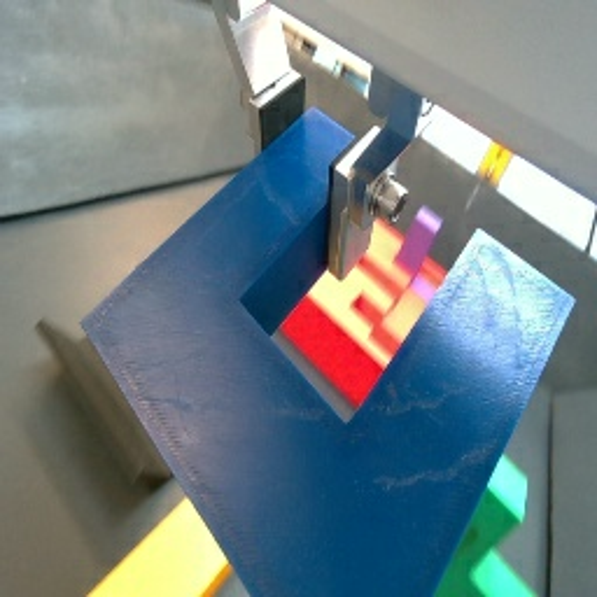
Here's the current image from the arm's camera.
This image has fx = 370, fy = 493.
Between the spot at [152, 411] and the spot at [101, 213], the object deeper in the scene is the spot at [101, 213].
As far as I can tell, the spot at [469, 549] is 9.6 inches from the camera.
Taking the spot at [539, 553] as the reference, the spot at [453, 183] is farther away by 8.9 inches.
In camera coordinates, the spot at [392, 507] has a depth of 3.6 inches.
